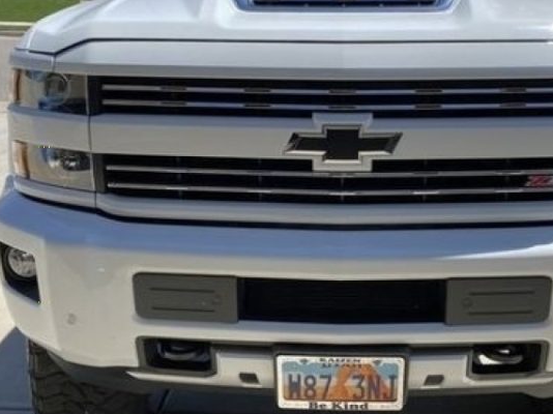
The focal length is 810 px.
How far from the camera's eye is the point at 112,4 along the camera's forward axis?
2.58 metres

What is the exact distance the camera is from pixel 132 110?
2.25 meters

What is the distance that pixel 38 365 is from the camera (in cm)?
276

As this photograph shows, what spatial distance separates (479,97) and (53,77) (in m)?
1.19

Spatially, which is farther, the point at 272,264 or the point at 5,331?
the point at 5,331

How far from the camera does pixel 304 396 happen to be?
227 centimetres

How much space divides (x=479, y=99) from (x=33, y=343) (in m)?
1.61

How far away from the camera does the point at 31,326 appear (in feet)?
7.90

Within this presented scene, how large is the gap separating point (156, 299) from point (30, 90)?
0.72m

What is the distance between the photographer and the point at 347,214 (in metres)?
2.16

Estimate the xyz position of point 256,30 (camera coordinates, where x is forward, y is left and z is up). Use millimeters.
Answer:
(2195, 55, 481)

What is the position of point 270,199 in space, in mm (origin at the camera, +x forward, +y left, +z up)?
(2214, 15, 22)

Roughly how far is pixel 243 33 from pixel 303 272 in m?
0.66

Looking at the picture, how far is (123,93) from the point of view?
224 centimetres

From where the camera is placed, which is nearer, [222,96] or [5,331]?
[222,96]

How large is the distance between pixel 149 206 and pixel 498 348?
104 centimetres

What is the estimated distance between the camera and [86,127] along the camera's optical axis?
2247 millimetres

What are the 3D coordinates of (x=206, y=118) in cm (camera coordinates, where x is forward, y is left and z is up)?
(219, 19, 24)

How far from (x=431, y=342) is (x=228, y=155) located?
73 centimetres

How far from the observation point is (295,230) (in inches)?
86.0
